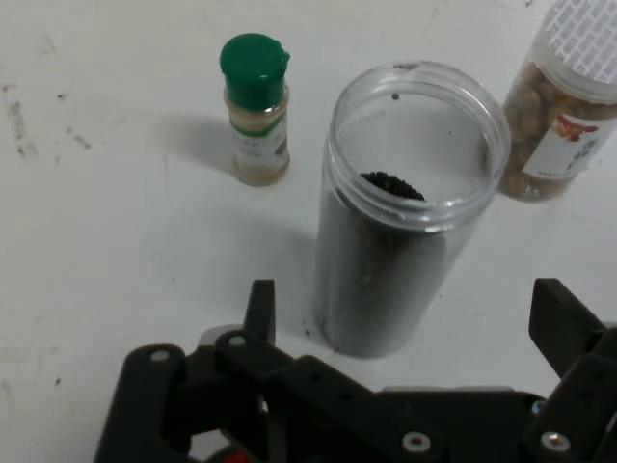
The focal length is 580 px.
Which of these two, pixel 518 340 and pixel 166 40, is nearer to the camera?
pixel 518 340

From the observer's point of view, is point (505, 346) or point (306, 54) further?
point (306, 54)

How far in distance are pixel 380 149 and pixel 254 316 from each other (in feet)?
0.271

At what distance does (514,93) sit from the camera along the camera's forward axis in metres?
0.349

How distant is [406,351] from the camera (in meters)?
0.346

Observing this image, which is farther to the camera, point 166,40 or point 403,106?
point 166,40

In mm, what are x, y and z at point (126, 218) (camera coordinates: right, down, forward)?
(-119, -8, 381)

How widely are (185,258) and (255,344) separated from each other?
0.241 meters

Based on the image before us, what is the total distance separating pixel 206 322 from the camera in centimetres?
35.1

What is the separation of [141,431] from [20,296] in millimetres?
289

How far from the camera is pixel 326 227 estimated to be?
9.59 inches

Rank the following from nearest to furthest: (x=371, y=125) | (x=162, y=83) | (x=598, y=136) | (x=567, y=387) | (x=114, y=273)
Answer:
(x=567, y=387) < (x=371, y=125) < (x=598, y=136) < (x=114, y=273) < (x=162, y=83)

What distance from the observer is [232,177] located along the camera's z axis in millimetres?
398

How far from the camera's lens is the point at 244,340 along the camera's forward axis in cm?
14.0

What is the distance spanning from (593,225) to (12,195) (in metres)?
0.382

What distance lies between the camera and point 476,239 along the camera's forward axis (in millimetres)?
380

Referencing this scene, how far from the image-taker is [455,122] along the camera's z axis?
208mm

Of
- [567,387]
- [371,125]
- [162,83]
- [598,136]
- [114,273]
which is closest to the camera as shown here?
[567,387]

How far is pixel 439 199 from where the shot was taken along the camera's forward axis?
200 mm

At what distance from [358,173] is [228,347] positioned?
9.0cm

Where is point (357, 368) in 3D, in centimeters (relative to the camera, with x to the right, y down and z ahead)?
(2.8, 8.0, 34.1)

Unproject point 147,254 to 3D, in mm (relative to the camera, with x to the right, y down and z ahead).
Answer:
(-103, 15, 370)

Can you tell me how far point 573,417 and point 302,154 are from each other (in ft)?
1.054
